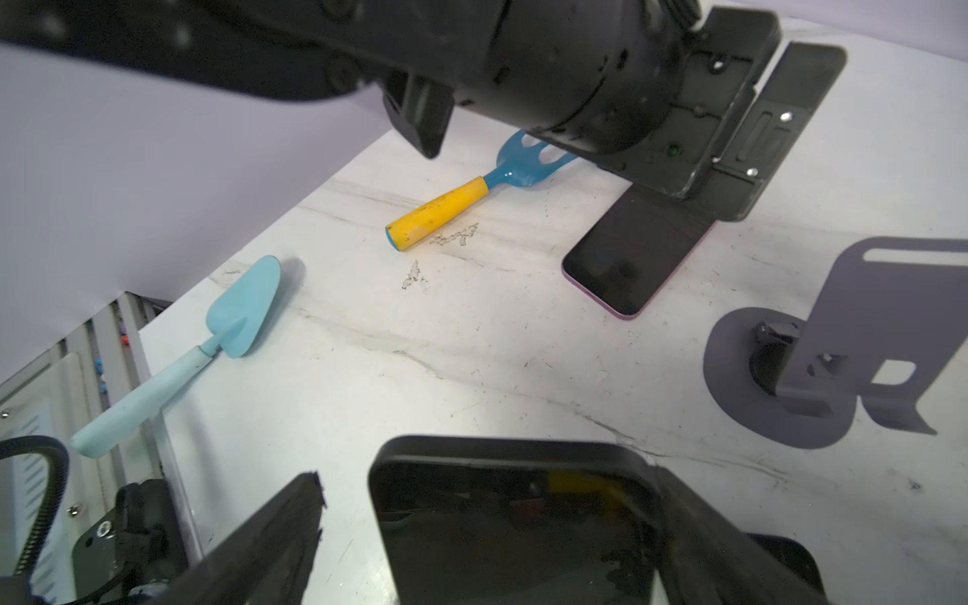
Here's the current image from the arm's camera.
Q: Which side edge of the image is the plastic trowel at (212, 345) not close to, right or left?
A: right
Q: Which direction in the camera image, right or left, would you advise sending the gripper so it ends up farther from the plastic trowel at (212, 345)?
A: right
Q: If rows were numbered upward starting from the bottom edge, which of the black slab phone at (513, 534) or the plastic trowel at (212, 345) would be in a lower-numbered row?
A: the black slab phone
Q: If a robot cleared objects in order of distance from the camera, nearest first, would the plastic trowel at (212, 345) be cleared before the black slab phone at (513, 534)?
A: no
